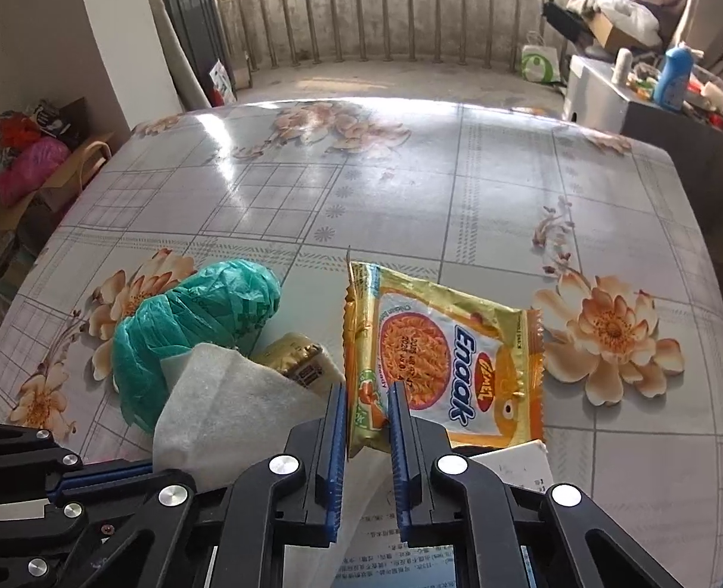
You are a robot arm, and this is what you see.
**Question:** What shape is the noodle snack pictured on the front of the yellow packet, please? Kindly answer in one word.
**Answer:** Round

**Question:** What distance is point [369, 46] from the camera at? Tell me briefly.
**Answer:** Approximately 187.4 cm.

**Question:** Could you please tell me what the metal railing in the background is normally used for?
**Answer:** Keeping people from falling

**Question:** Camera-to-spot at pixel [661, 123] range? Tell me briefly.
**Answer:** 60.7 cm from the camera.

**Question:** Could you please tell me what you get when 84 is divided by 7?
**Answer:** 12

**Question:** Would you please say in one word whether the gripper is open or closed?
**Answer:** Open

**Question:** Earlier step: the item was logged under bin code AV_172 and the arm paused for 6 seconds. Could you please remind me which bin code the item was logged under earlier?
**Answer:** The item was logged under bin code AV_172.

